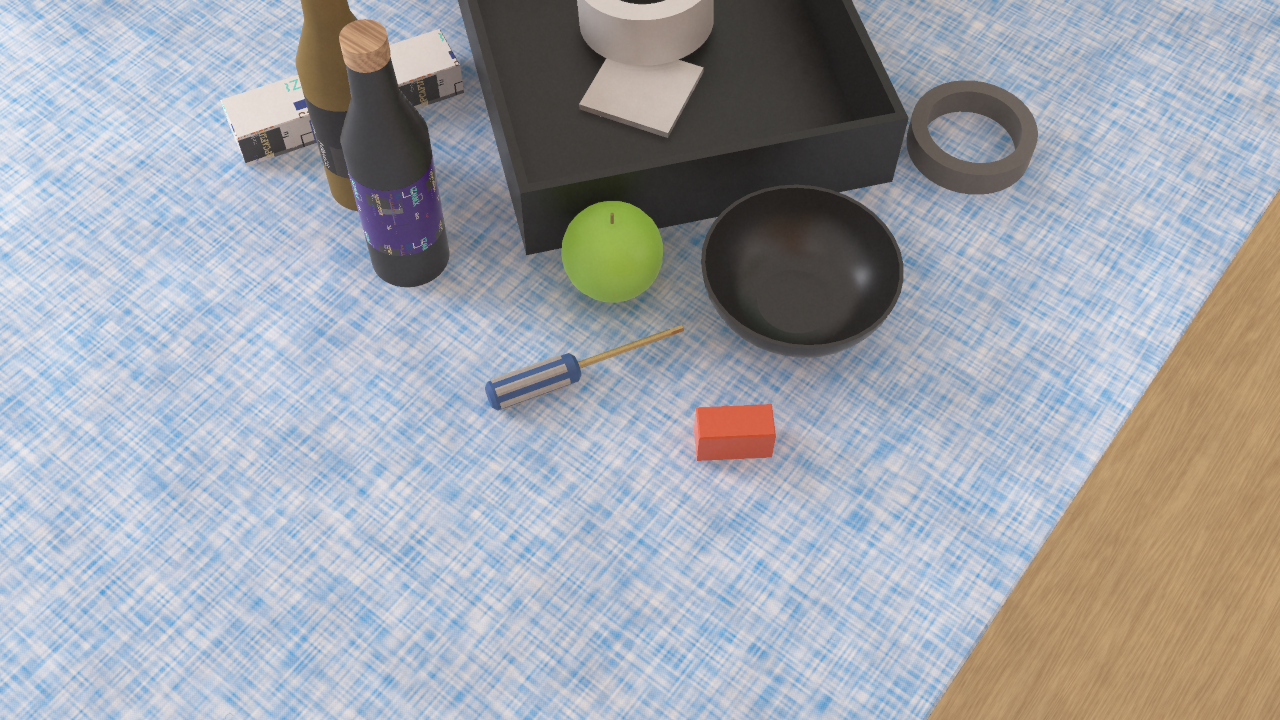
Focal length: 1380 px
depth of the bowl at [801, 270]
=> Estimated at 105.6 centimeters.
Need depth of the screwdriver at [553, 374] from the camera.
=> Around 98.3 centimeters.
Please tell me whether point [351, 157] or point [858, 45] is farther from the camera.
=> Point [858, 45], it's more distant.
distance from camera to point [397, 20]?
=> 120.0 centimeters, roughly.
Checking: how far is the tile at [642, 94] from my camera right now?
=> Depth: 114.5 centimeters.
Quick one: depth of point [847, 141]?
=> Looks like 105.1 centimeters.
How far apart are the screwdriver at [553, 374] and the tile at [642, 94] in real space, point to point?
=> roughly 28.8 centimeters
i need the depth for point [620, 279]
=> Roughly 99.6 centimeters from the viewpoint.
